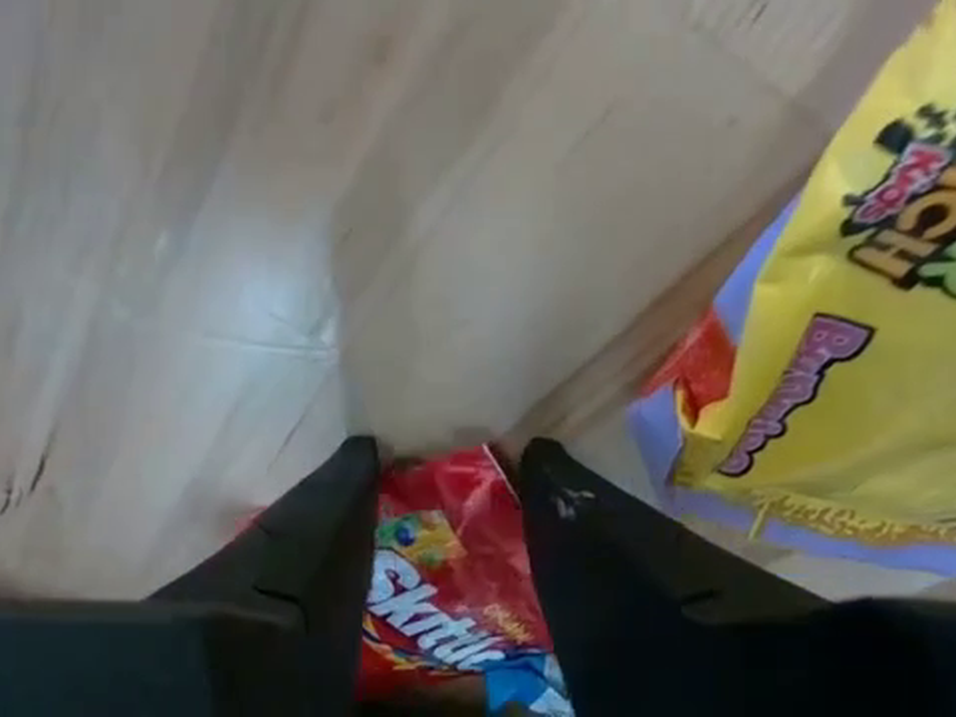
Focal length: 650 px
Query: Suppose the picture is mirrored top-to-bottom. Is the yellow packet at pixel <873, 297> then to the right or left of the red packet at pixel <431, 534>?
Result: right
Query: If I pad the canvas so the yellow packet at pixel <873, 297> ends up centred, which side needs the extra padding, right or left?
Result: right
